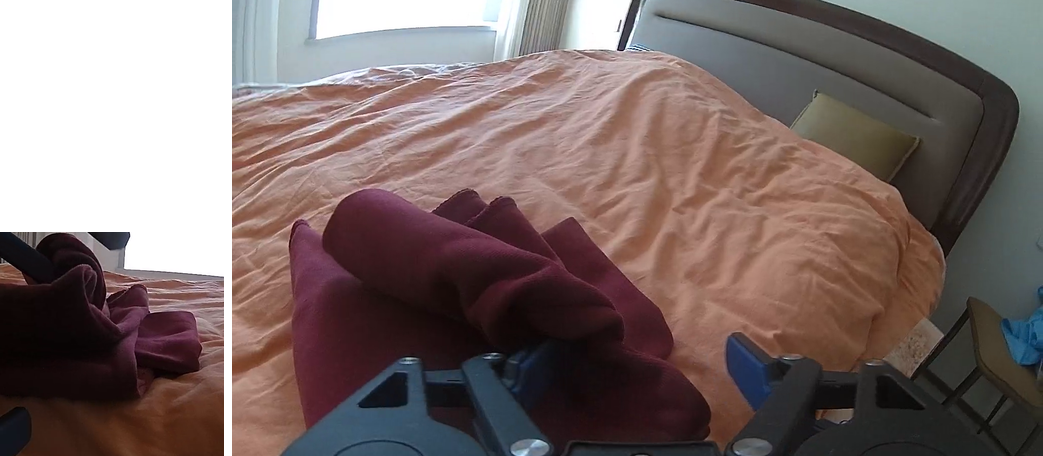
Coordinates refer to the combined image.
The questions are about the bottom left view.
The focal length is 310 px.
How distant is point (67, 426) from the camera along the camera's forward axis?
0.165m

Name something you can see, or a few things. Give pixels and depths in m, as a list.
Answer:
- garment (44, 337): 0.191 m

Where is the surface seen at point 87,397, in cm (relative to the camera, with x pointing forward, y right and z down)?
(18.3, -1.5, 3.1)

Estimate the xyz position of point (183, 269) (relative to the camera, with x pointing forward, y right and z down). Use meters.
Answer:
(3.289, 0.776, -0.808)

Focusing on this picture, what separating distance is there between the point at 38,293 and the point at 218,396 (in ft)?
0.406

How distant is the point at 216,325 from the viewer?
43.7 centimetres

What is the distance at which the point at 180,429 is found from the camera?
166 millimetres

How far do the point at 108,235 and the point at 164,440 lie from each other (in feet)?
0.357

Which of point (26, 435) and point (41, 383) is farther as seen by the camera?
point (41, 383)

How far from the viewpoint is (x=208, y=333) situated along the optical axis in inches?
14.60

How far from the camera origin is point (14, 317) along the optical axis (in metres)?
0.184

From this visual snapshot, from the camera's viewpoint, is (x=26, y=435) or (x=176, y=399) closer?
(x=26, y=435)

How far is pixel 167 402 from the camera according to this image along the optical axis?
0.186 metres

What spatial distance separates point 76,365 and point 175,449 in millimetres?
75

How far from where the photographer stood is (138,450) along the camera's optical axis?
0.505ft

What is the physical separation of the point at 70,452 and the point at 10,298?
3.73 inches

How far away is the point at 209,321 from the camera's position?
466 mm
